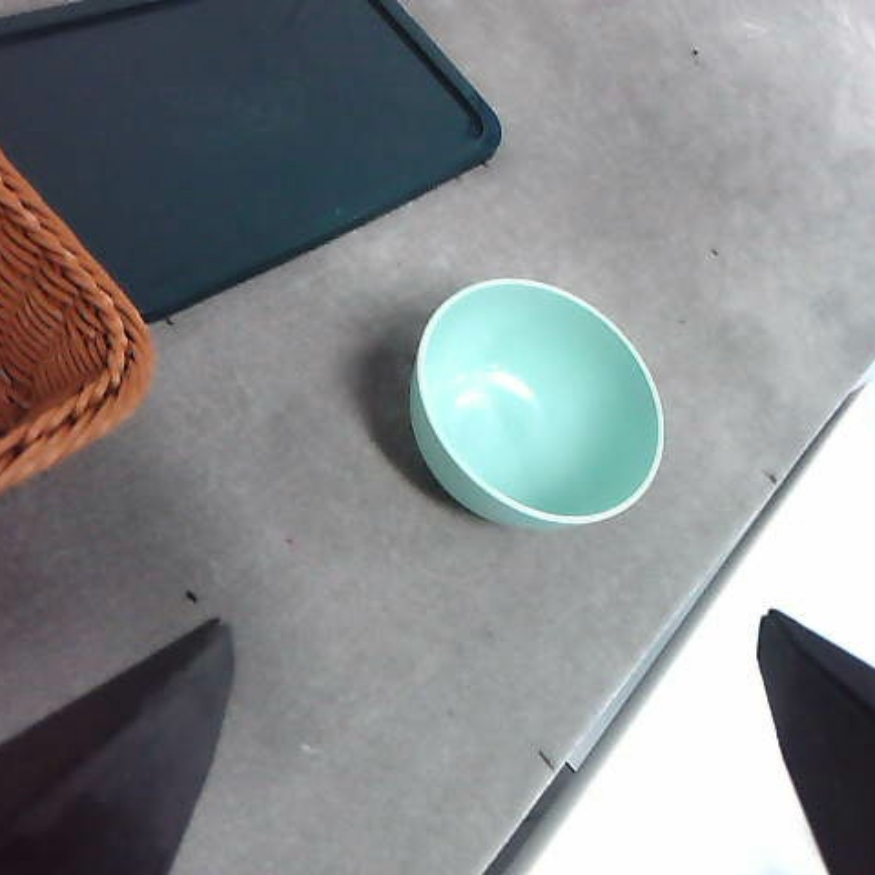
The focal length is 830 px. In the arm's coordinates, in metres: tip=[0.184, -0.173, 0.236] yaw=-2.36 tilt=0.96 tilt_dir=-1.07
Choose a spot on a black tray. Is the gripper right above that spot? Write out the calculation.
Black tray: at (214, 130)
Going straight down, the gripper lands at: (280, 821)
Gap right in the image ~ -0.075 m
Gap up in the image ~ 0.306 m
Image right, in the arm's axes = (cos(yaw), sin(yaw)) = (cos(-2.36), sin(-2.36)) = (-0.710, -0.704)
Image up, in the arm's axes = (-sin(yaw), cos(yaw)) = (0.704, -0.710)
Move = gap right * image right + gap up * image up = -0.075 * (-0.710, -0.704) + 0.306 * (0.704, -0.710) = (0.269, -0.164) m
New position = tip + move = (0.184, -0.173) + (0.269, -0.164) = (0.453, -0.337) m
Distance to move = sqrt(0.269**2 + (-0.164)**2) = 0.315 m
Lined up (within 0.02 m)? 0.315 >= 0.02, so no
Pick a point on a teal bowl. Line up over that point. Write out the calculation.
Teal bowl: at (535, 400)
Going straight down, the gripper lands at: (280, 821)
Gap right in the image ~ 0.100 m
Gap up in the image ~ 0.198 m
Image right, in the arm's axes = (cos(yaw), sin(yaw)) = (cos(-2.36), sin(-2.36)) = (-0.710, -0.704)
Image up, in the arm's axes = (-sin(yaw), cos(yaw)) = (0.704, -0.710)
Move = gap right * image right + gap up * image up = 0.100 * (-0.710, -0.704) + 0.198 * (0.704, -0.710) = (0.068, -0.211) m
New position = tip + move = (0.184, -0.173) + (0.068, -0.211) = (0.252, -0.384) m
Distance to move = sqrt(0.068**2 + (-0.211)**2) = 0.222 m
Lined up before moving (within 0.02 m)? 0.222 >= 0.02, so no
